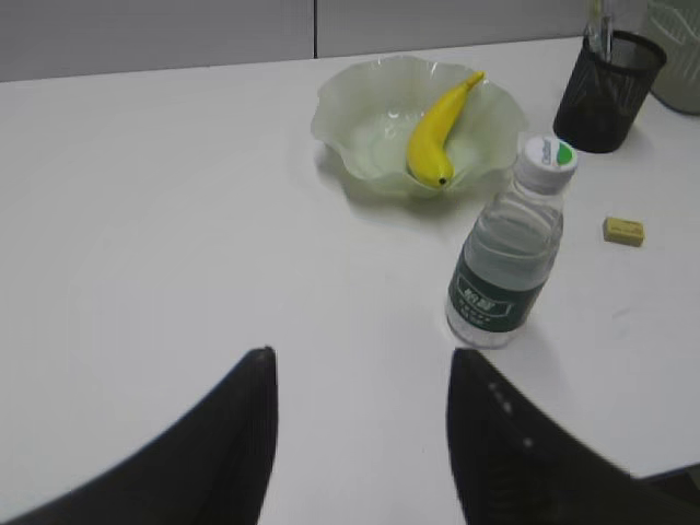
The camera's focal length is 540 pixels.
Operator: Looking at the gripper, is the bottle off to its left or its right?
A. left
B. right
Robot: B. right
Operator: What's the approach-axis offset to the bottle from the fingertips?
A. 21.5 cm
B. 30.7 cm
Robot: A. 21.5 cm
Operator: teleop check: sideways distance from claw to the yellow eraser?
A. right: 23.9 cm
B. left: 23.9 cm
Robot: A. right: 23.9 cm
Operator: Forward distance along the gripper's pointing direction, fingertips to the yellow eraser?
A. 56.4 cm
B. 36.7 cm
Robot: B. 36.7 cm
